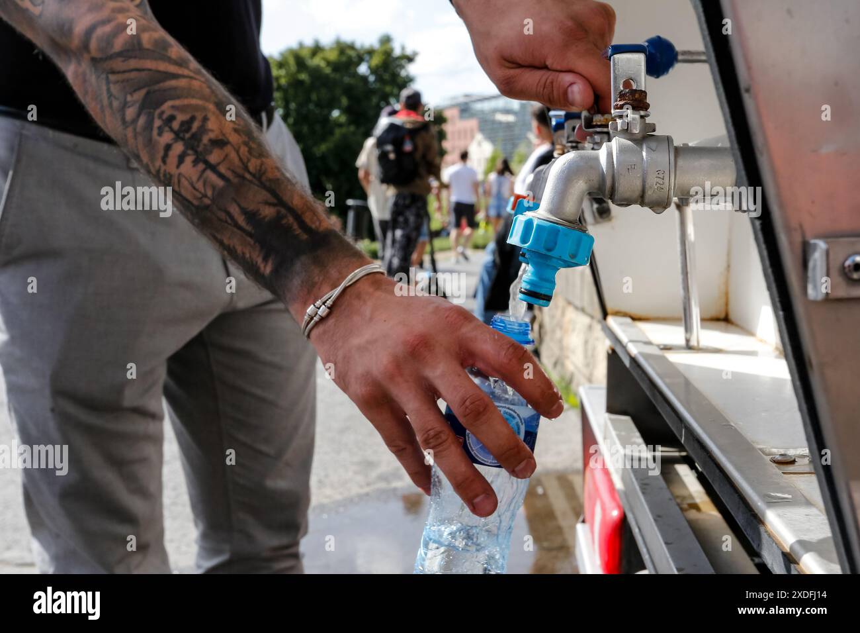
> Find the distance between the blue hose adapter at column 547, row 253 and the red plastic part at column 602, row 512. Reply in plain English.
In the real scene, the blue hose adapter at column 547, row 253 and the red plastic part at column 602, row 512 are separated by 532 millimetres, point to point.
> How do the metal elbow pipe at column 633, row 175 and the white silver bracelet compare in size? Which is bigger? Reply in plain English.
Setting the metal elbow pipe at column 633, row 175 against the white silver bracelet, the bigger one is the metal elbow pipe.
> Tell me how wide the metal elbow pipe at column 633, row 175 is. Reply in plain English.
The width of the metal elbow pipe at column 633, row 175 is 41 millimetres.
> Along the viewing direction, how far away is the red plastic part? Reply in plain English.
As far as I can tell, the red plastic part is 1243 millimetres from the camera.
> Based on this photo, what's the distance between the white silver bracelet at column 332, row 295 and the plastic water bottle at column 452, row 514? Reply in plain English.
The direct distance between the white silver bracelet at column 332, row 295 and the plastic water bottle at column 452, row 514 works out to 299 millimetres.
> How wide is the blue hose adapter from the gripper's point of view? Reply in plain English.
Measured across, the blue hose adapter comes to 51 millimetres.
